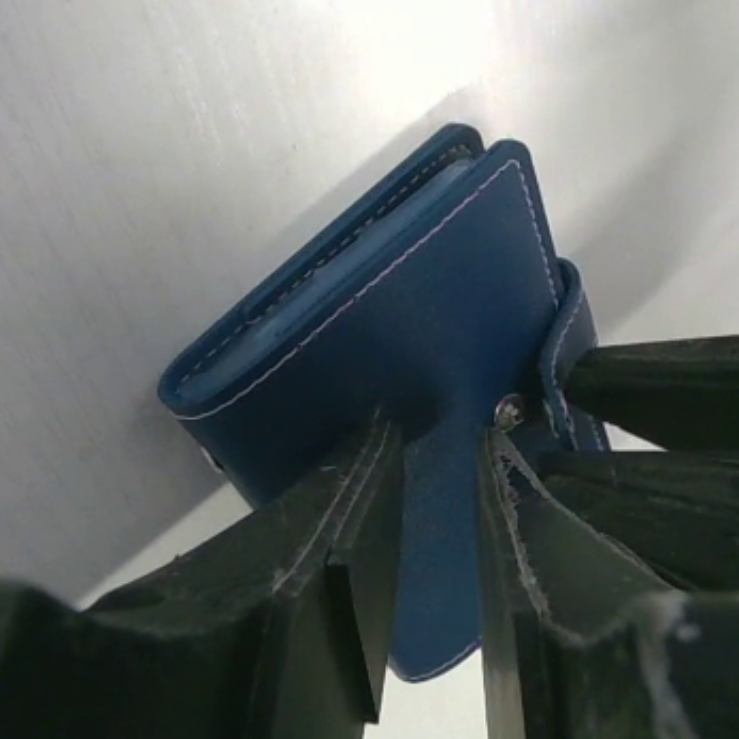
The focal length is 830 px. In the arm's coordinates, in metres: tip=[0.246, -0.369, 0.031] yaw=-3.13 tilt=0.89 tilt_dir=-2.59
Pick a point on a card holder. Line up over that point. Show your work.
Card holder: at (431, 309)
Where the gripper would land: (395, 409)
Gap right in the picture: about 0.009 m
Gap up in the picture: about 0.018 m
Picture right, in the arm's axes = (cos(yaw), sin(yaw)) = (cos(-3.13), sin(-3.13)) = (-1.000, -0.012)
Picture up, in the arm's axes = (-sin(yaw), cos(yaw)) = (0.012, -1.000)
Move = gap right * picture right + gap up * picture up = 0.009 * (-1.000, -0.012) + 0.018 * (0.012, -1.000) = (-0.009, -0.018) m
Target = tip + move = (0.246, -0.369) + (-0.009, -0.018) = (0.237, -0.387) m
Length of the move = sqrt((-0.009)^2 + (-0.018)^2) = 0.02012 m
Lined up already (within 0.02 m)? 0.02012 >= 0.02, so no
